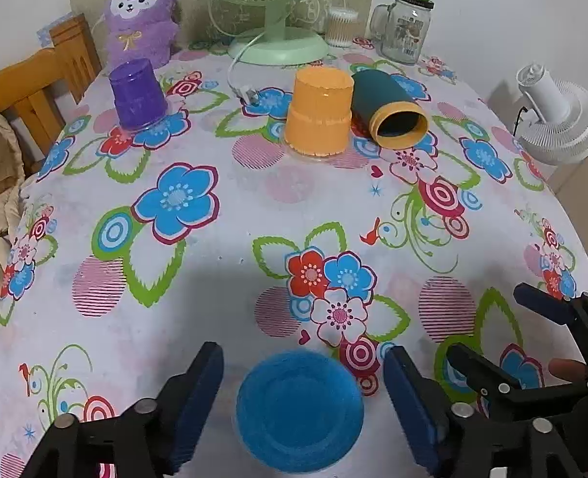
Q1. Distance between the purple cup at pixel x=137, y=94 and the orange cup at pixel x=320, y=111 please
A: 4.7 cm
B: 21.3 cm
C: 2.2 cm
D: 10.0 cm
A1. B

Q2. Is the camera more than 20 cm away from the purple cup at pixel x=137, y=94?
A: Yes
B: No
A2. A

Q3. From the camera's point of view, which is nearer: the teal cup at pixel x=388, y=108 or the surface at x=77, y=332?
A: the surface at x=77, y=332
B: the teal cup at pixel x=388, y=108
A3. A

